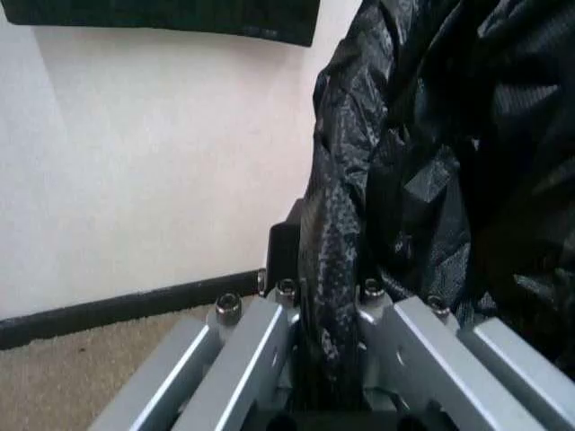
How far back from the lens is point (142, 333), in mm? A rough figure will do.
548
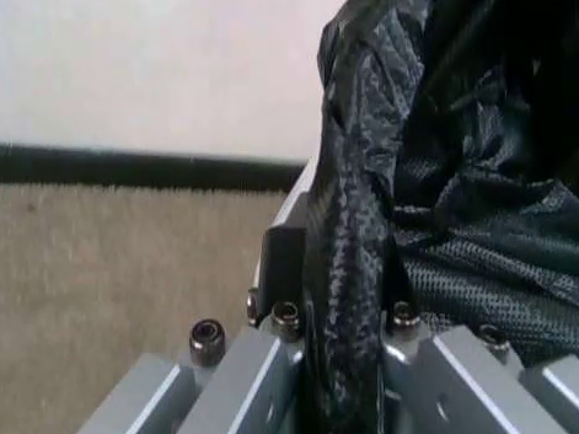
How far back from the lens is point (94, 263), in mm? A rough figure will do.
513
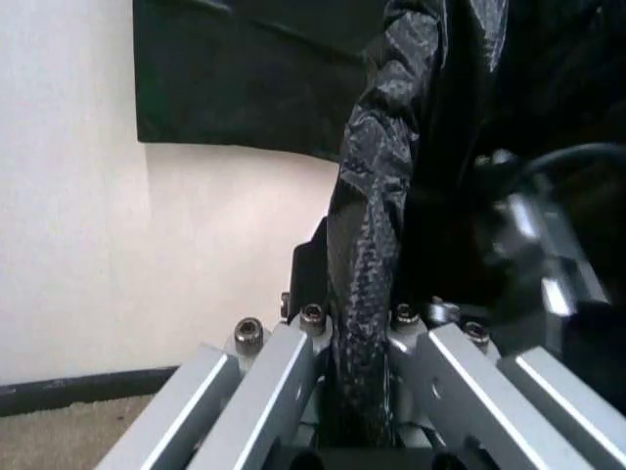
How far back from the lens is point (294, 197), in mm? A rough figure will do.
500
